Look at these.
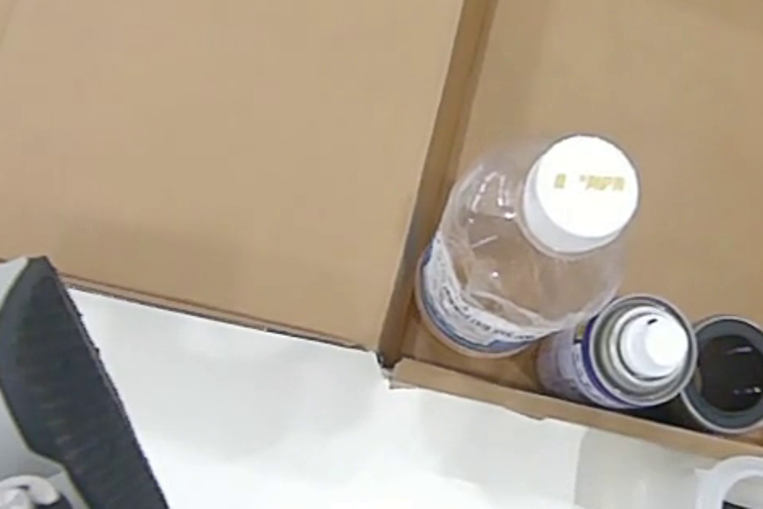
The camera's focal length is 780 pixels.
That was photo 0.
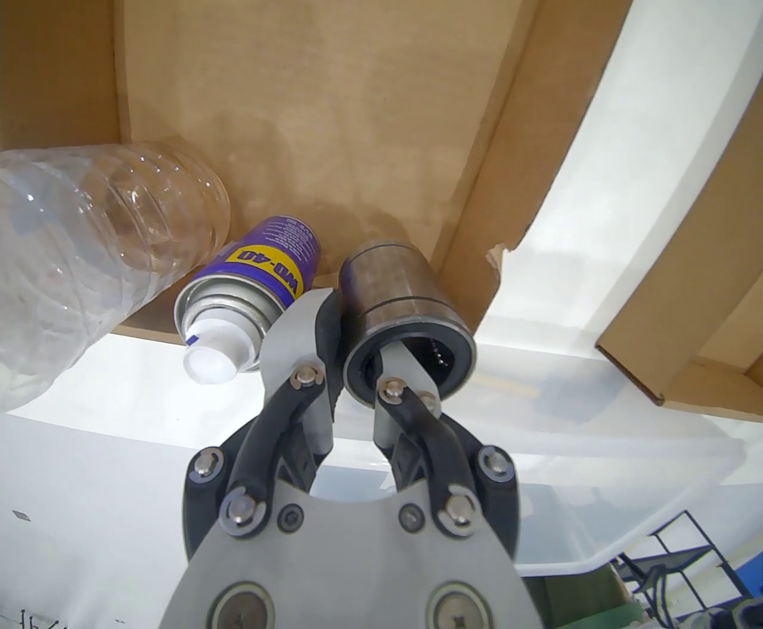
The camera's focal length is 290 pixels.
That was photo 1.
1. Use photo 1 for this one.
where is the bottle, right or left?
left
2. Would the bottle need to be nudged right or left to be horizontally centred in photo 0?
left
